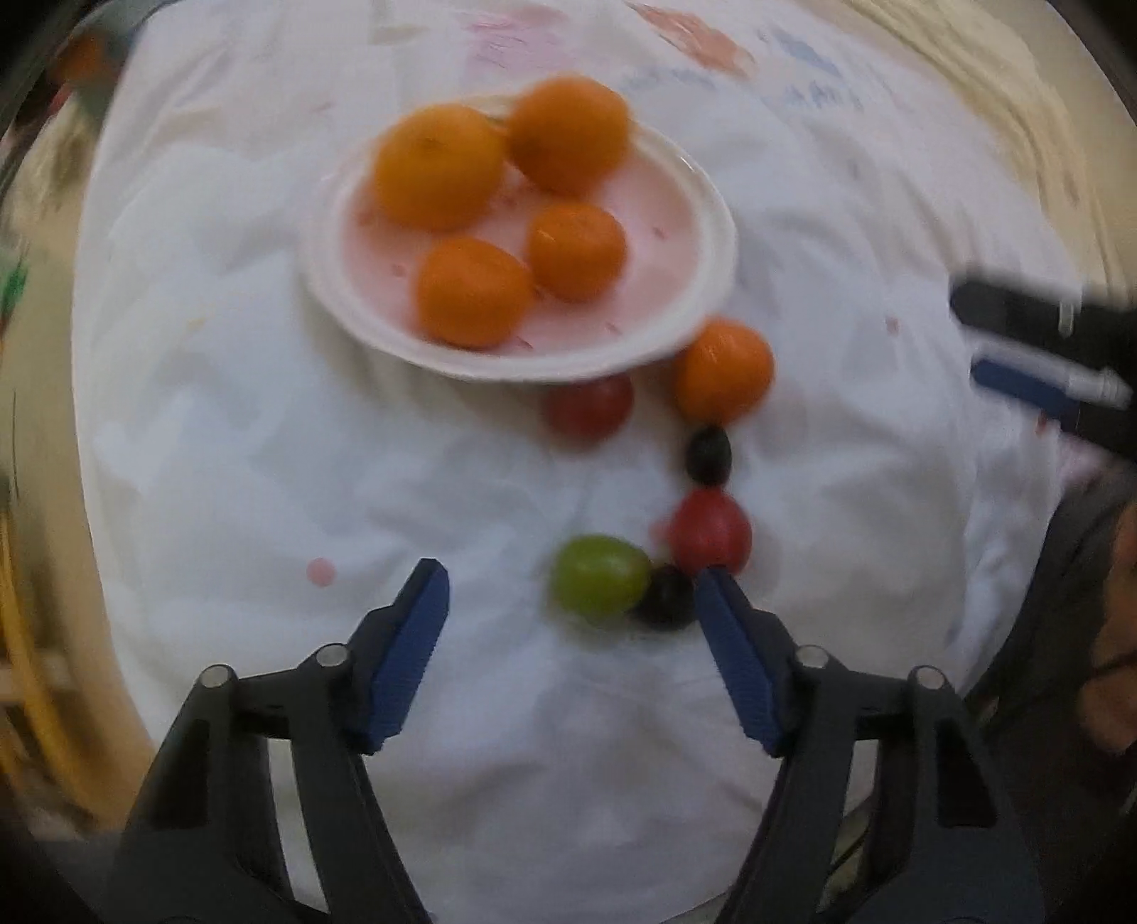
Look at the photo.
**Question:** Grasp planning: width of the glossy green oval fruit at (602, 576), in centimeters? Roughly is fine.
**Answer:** about 3 cm

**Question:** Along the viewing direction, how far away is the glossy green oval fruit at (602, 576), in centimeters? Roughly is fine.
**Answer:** about 14 cm

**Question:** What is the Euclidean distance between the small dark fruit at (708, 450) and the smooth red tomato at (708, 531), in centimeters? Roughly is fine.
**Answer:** about 4 cm

